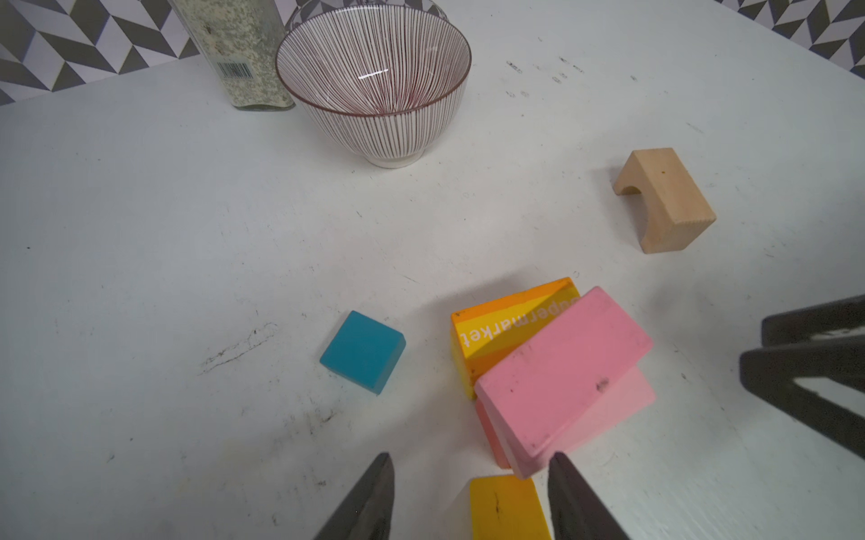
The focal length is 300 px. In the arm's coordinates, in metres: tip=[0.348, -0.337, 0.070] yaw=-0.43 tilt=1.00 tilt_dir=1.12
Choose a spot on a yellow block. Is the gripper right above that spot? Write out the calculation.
Yellow block: at (506, 505)
Where the gripper would land: (462, 476)
Error right in the picture ≈ 0.018 m
Error up in the picture ≈ -0.010 m
Picture right, in the arm's axes = (cos(yaw), sin(yaw)) = (cos(-0.43), sin(-0.43)) = (0.909, -0.417)
Picture up, in the arm's axes = (-sin(yaw), cos(yaw)) = (0.417, 0.909)
Move = error right * picture right + error up * picture up = 0.018 * (0.909, -0.417) + (-0.010) * (0.417, 0.909) = (0.012, -0.017) m
Goal = tip + move = (0.348, -0.337) + (0.012, -0.017) = (0.360, -0.354) m
Distance to move = sqrt(0.012^2 + (-0.017)^2) = 0.021 m
Lined up (within 0.02 m)? 0.021 >= 0.02, so no
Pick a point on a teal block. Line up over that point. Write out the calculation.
Teal block: at (365, 349)
Where the gripper would land: (462, 476)
Error right in the picture ≈ -0.048 m
Error up in the picture ≈ 0.050 m
Picture right, in the arm's axes = (cos(yaw), sin(yaw)) = (cos(-0.43), sin(-0.43)) = (0.909, -0.417)
Picture up, in the arm's axes = (-sin(yaw), cos(yaw)) = (0.417, 0.909)
Move = error right * picture right + error up * picture up = -0.048 * (0.909, -0.417) + 0.050 * (0.417, 0.909) = (-0.023, 0.065) m
Goal = tip + move = (0.348, -0.337) + (-0.023, 0.065) = (0.325, -0.272) m
Distance to move = sqrt((-0.023)^2 + 0.065^2) = 0.069 m
Lined up to begin with (within 0.02 m)? 0.069 >= 0.02, so no
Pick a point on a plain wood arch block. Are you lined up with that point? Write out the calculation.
Plain wood arch block: at (653, 175)
Where the gripper would land: (462, 476)
Error right in the picture ≈ 0.121 m
Error up in the picture ≈ 0.156 m
Picture right, in the arm's axes = (cos(yaw), sin(yaw)) = (cos(-0.43), sin(-0.43)) = (0.909, -0.417)
Picture up, in the arm's axes = (-sin(yaw), cos(yaw)) = (0.417, 0.909)
Move = error right * picture right + error up * picture up = 0.121 * (0.909, -0.417) + 0.156 * (0.417, 0.909) = (0.175, 0.091) m
Goal = tip + move = (0.348, -0.337) + (0.175, 0.091) = (0.523, -0.246) m
Distance to move = sqrt(0.175^2 + 0.091^2) = 0.197 m
Lined up (within 0.02 m)? 0.197 >= 0.02, so no
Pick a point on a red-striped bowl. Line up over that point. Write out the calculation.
Red-striped bowl: at (374, 66)
Where the gripper would land: (462, 476)
Error right in the picture ≈ -0.066 m
Error up in the picture ≈ 0.250 m
Picture right, in the arm's axes = (cos(yaw), sin(yaw)) = (cos(-0.43), sin(-0.43)) = (0.909, -0.417)
Picture up, in the arm's axes = (-sin(yaw), cos(yaw)) = (0.417, 0.909)
Move = error right * picture right + error up * picture up = -0.066 * (0.909, -0.417) + 0.250 * (0.417, 0.909) = (0.044, 0.255) m
Goal = tip + move = (0.348, -0.337) + (0.044, 0.255) = (0.392, -0.082) m
Distance to move = sqrt(0.044^2 + 0.255^2) = 0.259 m
Lined up to begin with (within 0.02 m)? 0.259 >= 0.02, so no
